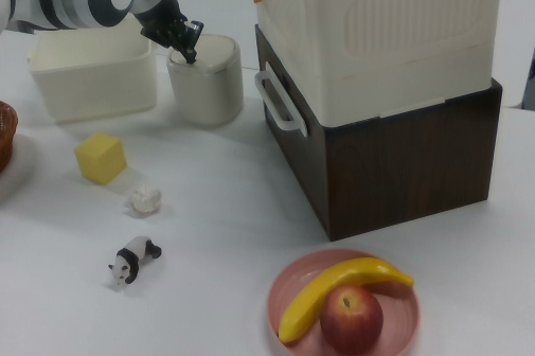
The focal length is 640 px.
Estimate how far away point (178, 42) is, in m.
1.128
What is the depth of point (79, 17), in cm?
91.1
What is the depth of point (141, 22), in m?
1.071
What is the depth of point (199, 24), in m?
1.098
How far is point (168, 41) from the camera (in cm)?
113.7
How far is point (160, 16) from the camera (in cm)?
105.3
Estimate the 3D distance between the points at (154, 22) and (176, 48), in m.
0.108
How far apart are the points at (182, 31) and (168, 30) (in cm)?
2.4
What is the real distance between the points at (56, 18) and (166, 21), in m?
0.200
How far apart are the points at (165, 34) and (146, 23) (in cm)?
6.8
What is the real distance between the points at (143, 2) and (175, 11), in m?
0.073
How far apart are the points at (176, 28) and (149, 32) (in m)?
0.071
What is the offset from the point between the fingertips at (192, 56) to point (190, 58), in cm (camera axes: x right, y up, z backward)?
-0.3, -0.5, 1.5
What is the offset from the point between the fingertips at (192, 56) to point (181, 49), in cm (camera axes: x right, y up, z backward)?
-1.7, 1.1, 3.9
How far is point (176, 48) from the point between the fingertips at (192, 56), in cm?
4.6
